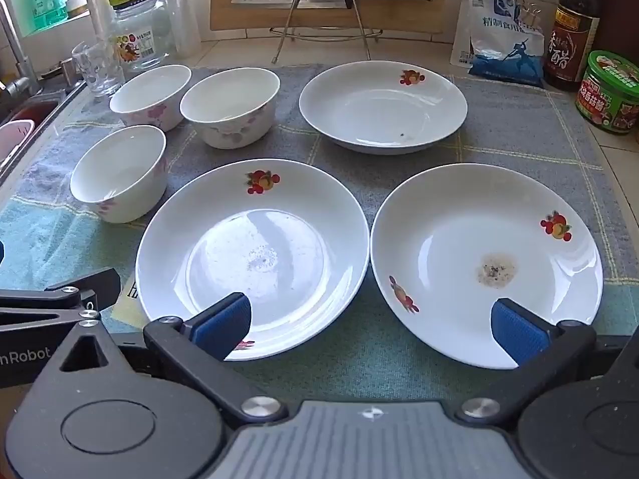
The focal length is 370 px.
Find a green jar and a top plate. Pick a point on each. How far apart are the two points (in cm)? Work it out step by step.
Green jar: at (614, 91), depth ≈ 39.1 cm
Top plate: at (372, 107), depth ≈ 42.8 cm
Offset across the image ≈ 31.5 cm
Depth offset = 42.8 − 39.1 = 3.7 cm
Total distance = √(offset across the image² + depth offset²) = √(31.5² + 3.7²) = 31.7 cm
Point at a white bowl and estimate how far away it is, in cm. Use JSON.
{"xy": [230, 107], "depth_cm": 40.8}
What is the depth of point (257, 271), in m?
0.276
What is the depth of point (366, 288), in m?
0.276
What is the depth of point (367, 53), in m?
0.512
